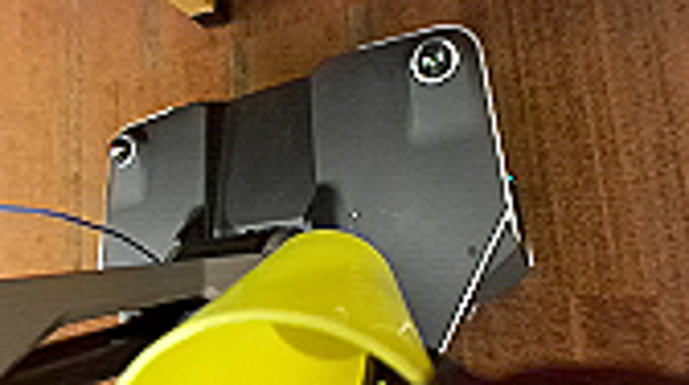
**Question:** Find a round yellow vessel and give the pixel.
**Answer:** (297, 317)

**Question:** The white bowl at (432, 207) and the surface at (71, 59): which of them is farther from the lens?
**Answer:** I can't see the white bowl here.

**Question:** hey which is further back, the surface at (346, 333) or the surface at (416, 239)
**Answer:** In terms of distance to the camera, between the surface at (346, 333) and the surface at (416, 239) the larger belongs to the surface at (416, 239).

